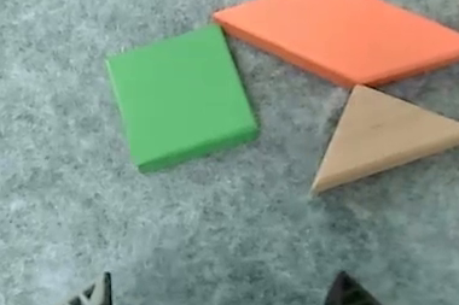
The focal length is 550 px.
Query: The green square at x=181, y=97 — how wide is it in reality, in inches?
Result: It's about 1.3 in across.
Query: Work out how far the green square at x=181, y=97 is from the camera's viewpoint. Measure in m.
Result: Roughly 0.143 m from the viewpoint.
